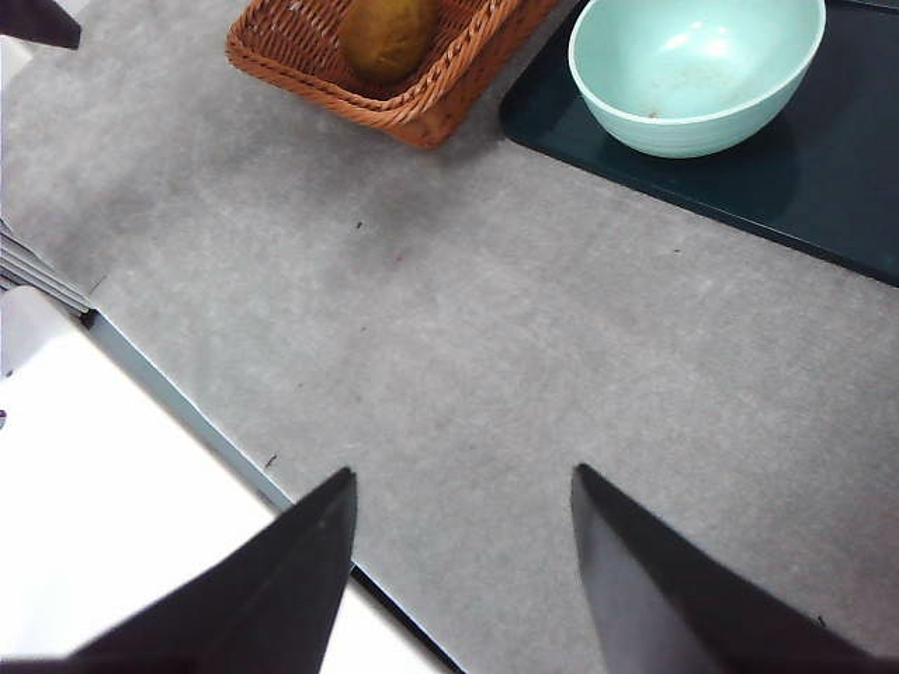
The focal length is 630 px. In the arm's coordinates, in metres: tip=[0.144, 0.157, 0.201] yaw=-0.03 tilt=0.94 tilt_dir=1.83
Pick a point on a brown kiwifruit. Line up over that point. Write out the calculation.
Brown kiwifruit: at (386, 34)
Where the gripper would land: (613, 600)
Gap right in the picture ~ -0.098 m
Gap up in the picture ~ 0.338 m
Picture right, in the arm's axes = (cos(yaw), sin(yaw)) = (cos(-0.03), sin(-0.03)) = (1.000, -0.030)
Picture up, in the arm's axes = (-sin(yaw), cos(yaw)) = (0.030, 1.000)
Move = gap right * picture right + gap up * picture up = -0.098 * (1.000, -0.030) + 0.338 * (0.030, 1.000) = (-0.088, 0.341) m
Goal = tip + move = (0.144, 0.157) + (-0.088, 0.341) = (0.056, 0.498) m
Length of the move = sqrt((-0.088)**2 + 0.341**2) = 0.352 m
Lined up already (within 0.02 m)? 0.352 >= 0.02, so no
